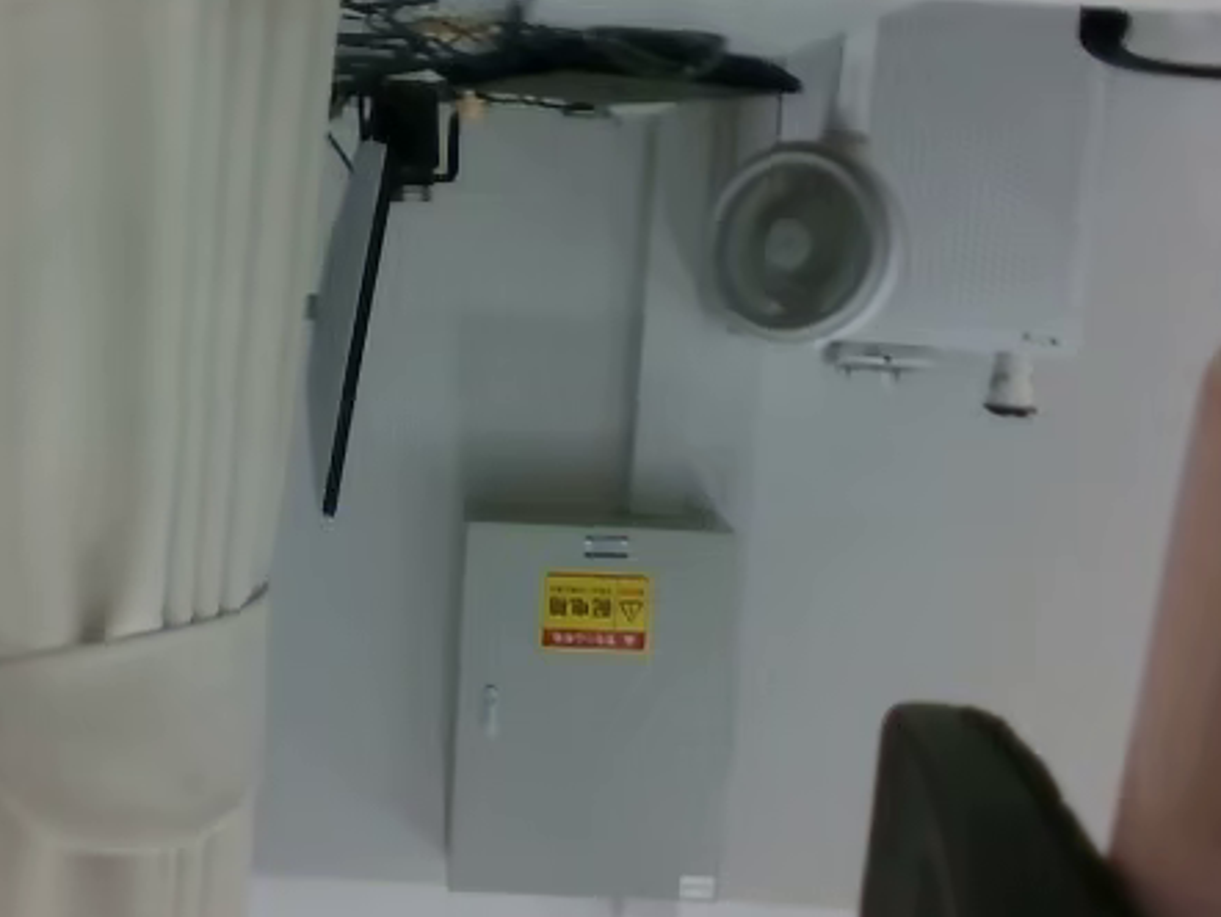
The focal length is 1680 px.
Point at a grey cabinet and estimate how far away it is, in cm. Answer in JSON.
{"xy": [595, 694], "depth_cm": 355.7}
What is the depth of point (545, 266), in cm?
341.0
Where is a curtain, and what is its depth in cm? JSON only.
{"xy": [98, 520], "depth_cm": 82.3}
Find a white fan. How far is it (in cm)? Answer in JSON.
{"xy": [791, 241], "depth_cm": 280.4}
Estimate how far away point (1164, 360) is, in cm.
326.3
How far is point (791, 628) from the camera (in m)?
3.486
